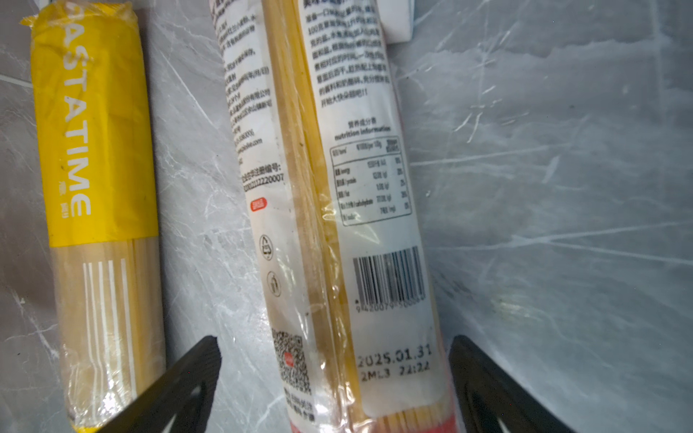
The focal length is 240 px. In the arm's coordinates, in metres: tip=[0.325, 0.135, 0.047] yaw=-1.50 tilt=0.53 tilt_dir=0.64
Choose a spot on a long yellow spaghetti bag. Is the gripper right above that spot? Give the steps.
Long yellow spaghetti bag: at (311, 101)
Where the gripper would land: (341, 347)
Error right in the picture ≈ -0.014 m
Error up in the picture ≈ 0.092 m
Picture right, in the arm's axes = (cos(yaw), sin(yaw)) = (cos(-1.50), sin(-1.50)) = (0.071, -0.997)
Picture up, in the arm's axes = (-sin(yaw), cos(yaw)) = (0.997, 0.071)
Move = error right · picture right + error up · picture up = -0.014 · (0.071, -0.997) + 0.092 · (0.997, 0.071) = (0.091, 0.020) m
New position = tip + move = (0.325, 0.135) + (0.091, 0.020) = (0.416, 0.155) m
Length of the move = √(0.091² + 0.020²) = 0.093 m
Lined up (within 0.02 m)? 0.093 ≥ 0.02, so no
